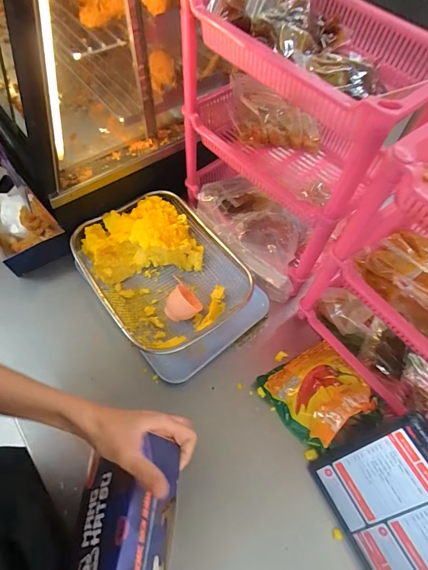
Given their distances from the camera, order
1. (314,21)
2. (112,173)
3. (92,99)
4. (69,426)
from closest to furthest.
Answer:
(69,426) → (314,21) → (112,173) → (92,99)

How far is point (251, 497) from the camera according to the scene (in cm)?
46.6

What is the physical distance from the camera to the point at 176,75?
0.534 meters

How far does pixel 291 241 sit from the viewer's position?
0.548m

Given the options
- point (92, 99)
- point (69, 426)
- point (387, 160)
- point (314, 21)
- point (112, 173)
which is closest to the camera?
point (387, 160)

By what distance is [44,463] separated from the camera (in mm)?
491

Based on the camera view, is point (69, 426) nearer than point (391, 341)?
Yes

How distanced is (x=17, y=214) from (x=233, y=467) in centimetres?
56.5

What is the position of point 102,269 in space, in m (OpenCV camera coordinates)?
(-0.184, -0.025, 0.545)

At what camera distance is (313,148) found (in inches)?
20.73

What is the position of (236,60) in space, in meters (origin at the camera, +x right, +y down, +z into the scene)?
(0.026, -0.258, 0.379)

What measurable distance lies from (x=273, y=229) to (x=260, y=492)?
39.0cm

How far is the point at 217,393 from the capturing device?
505 millimetres

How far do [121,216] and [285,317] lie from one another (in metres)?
0.338

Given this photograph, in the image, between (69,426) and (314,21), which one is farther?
(314,21)

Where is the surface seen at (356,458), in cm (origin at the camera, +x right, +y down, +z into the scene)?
(18.1, 22.1, 42.2)

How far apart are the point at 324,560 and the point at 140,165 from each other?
622 mm

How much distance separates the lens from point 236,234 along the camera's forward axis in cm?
55.5

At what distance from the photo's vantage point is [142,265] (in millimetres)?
585

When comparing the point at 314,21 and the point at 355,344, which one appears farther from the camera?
the point at 355,344

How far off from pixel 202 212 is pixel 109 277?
0.643 ft

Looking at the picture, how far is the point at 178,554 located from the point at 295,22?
70.0 centimetres

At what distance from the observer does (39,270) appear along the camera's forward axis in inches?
23.25
